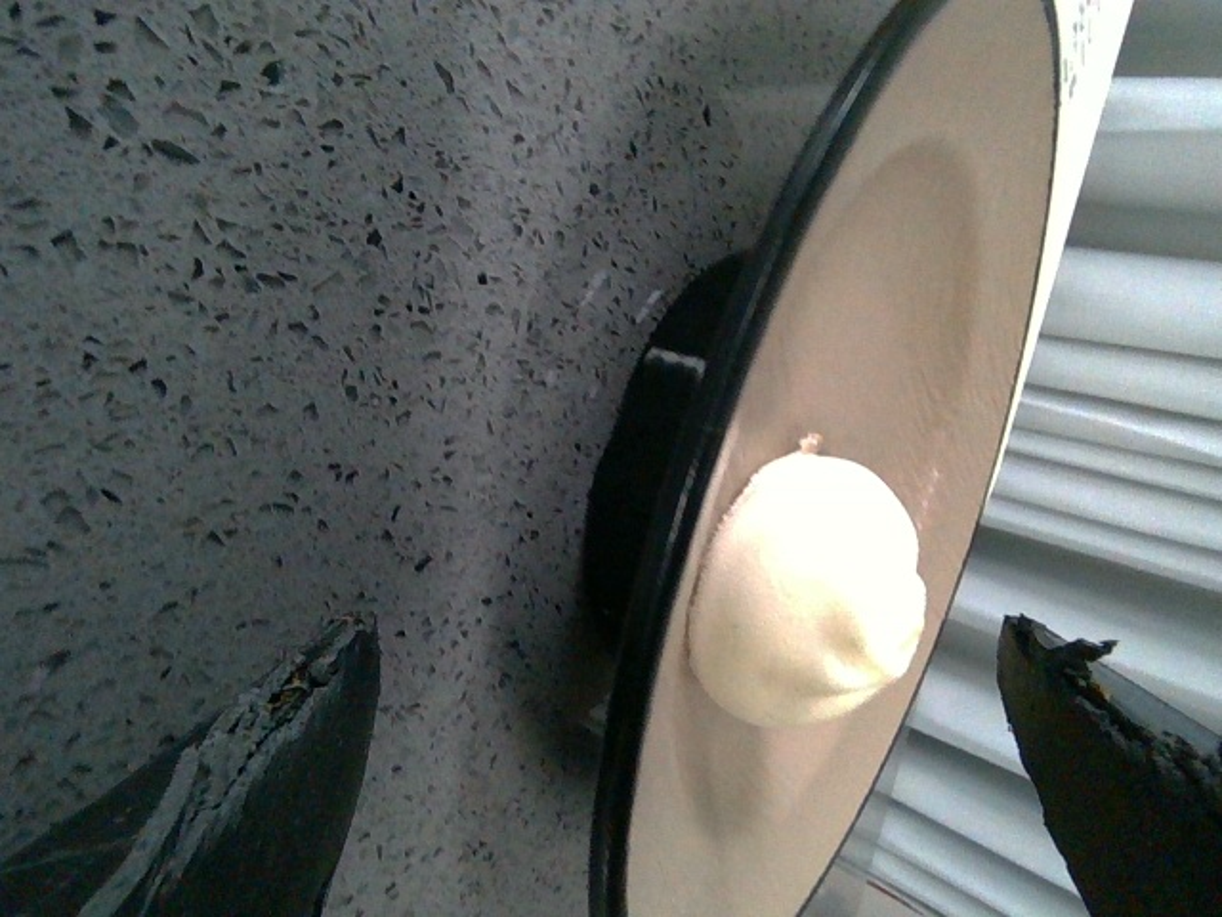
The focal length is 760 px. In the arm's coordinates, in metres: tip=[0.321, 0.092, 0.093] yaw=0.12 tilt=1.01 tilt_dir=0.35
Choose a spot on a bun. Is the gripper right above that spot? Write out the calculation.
Bun: pixel (812, 583)
Going straight down, the gripper lands at: (432, 556)
Error right in the picture ≈ 0.044 m
Error up in the picture ≈ -0.010 m
Picture right, in the arm's axes = (cos(yaw), sin(yaw)) = (cos(0.12), sin(0.12)) = (0.993, 0.120)
Picture up, in the arm's axes = (-sin(yaw), cos(yaw)) = (-0.120, 0.993)
Move = error right * picture right + error up * picture up = 0.044 * (0.993, 0.120) + (-0.010) * (-0.120, 0.993) = (0.045, -0.005) m
Target = tip + move = (0.321, 0.092) + (0.045, -0.005) = (0.366, 0.087) m
Length of the move = sqrt(0.045^2 + (-0.005)^2) = 0.045 m
Lined up (within 0.02 m)? 0.045 >= 0.02, so no
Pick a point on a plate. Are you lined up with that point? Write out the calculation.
Plate: pixel (898, 287)
Going straight down, the gripper lands at: (432, 556)
Error right in the picture ≈ 0.136 m
Error up in the picture ≈ 0.035 m
Picture right, in the arm's axes = (cos(yaw), sin(yaw)) = (cos(0.12), sin(0.12)) = (0.993, 0.120)
Picture up, in the arm's axes = (-sin(yaw), cos(yaw)) = (-0.120, 0.993)
Move = error right * picture right + error up * picture up = 0.136 * (0.993, 0.120) + 0.035 * (-0.120, 0.993) = (0.131, 0.051) m
Target = tip + move = (0.321, 0.092) + (0.131, 0.051) = (0.452, 0.143) m
Length of the move = sqrt(0.131^2 + 0.051^2) = 0.141 m
Lined up (within 0.02 m)? 0.141 >= 0.02, so no
